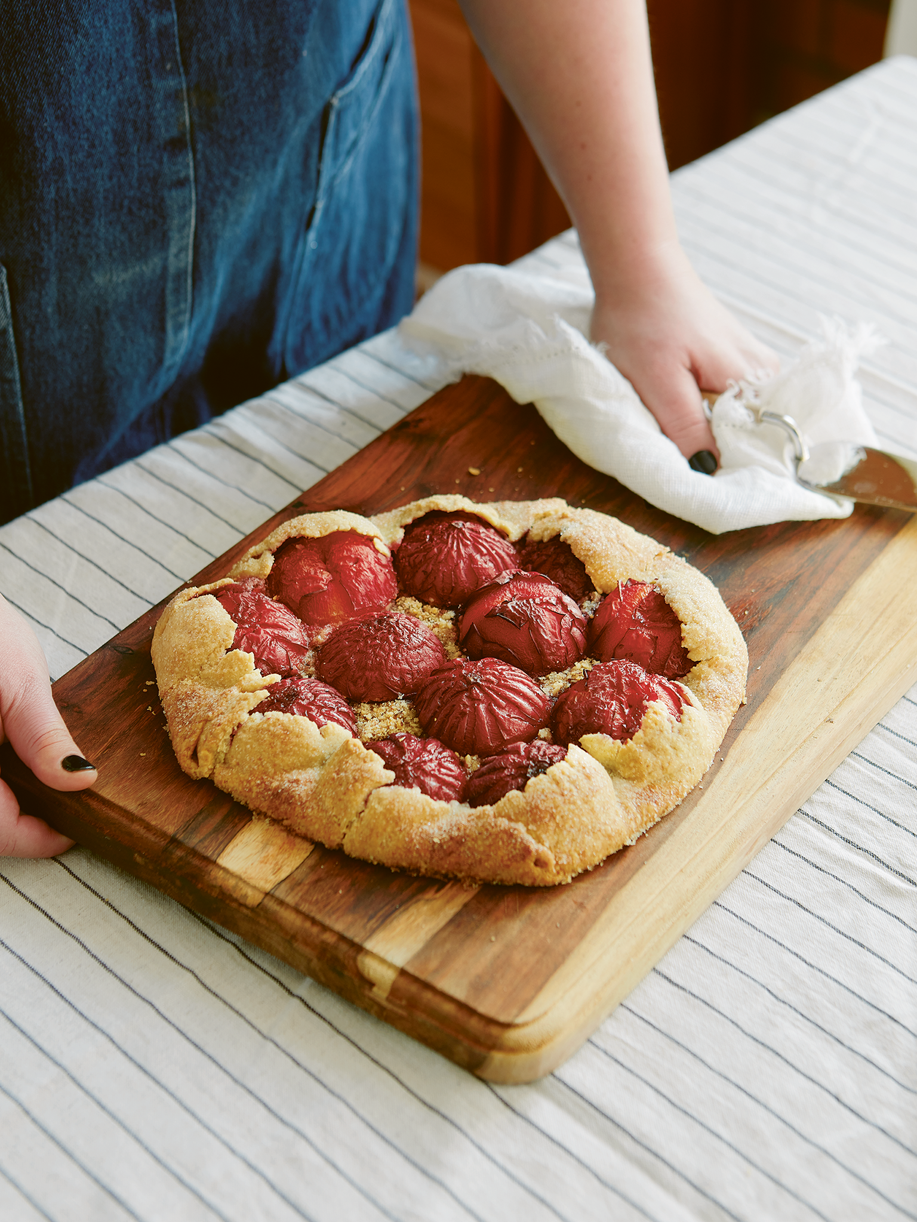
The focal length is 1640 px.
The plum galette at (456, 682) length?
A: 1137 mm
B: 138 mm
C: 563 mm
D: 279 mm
D
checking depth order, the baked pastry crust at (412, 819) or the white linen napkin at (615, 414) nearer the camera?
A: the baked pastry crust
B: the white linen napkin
A
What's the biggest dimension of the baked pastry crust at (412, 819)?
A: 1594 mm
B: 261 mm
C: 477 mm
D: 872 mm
B
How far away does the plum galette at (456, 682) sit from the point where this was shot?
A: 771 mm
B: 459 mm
A
